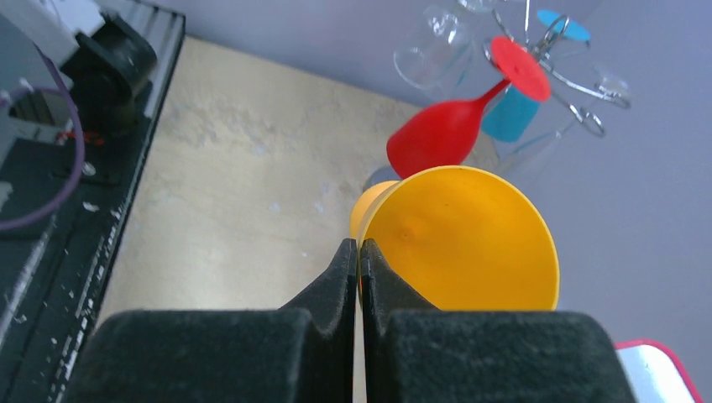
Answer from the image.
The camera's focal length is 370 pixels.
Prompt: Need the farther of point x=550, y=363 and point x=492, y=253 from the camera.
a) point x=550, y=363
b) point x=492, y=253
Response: b) point x=492, y=253

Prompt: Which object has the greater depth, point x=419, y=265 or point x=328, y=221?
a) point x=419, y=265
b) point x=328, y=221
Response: b) point x=328, y=221

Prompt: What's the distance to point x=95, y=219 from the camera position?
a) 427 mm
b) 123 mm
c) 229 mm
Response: a) 427 mm

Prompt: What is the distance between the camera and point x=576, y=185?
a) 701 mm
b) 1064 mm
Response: a) 701 mm

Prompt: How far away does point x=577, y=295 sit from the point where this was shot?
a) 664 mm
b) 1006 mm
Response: a) 664 mm

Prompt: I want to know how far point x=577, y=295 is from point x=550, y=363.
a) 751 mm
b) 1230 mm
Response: a) 751 mm

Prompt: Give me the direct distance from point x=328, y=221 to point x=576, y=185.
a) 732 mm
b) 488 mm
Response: b) 488 mm

